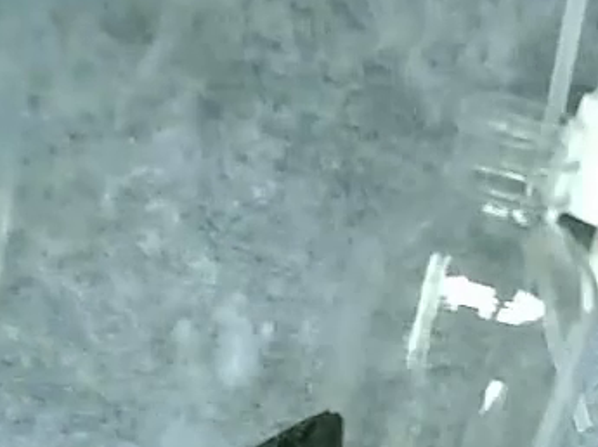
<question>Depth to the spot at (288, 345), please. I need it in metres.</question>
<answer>roughly 0.151 metres</answer>
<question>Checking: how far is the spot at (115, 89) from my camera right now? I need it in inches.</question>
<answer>roughly 5.5 inches</answer>
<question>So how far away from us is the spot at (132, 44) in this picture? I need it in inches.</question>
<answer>roughly 5.3 inches</answer>
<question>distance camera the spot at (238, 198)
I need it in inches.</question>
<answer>roughly 5.6 inches</answer>
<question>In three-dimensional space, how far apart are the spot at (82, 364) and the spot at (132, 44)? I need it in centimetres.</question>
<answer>roughly 6.4 centimetres</answer>
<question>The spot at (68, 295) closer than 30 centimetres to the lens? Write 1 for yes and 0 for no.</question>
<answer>1</answer>
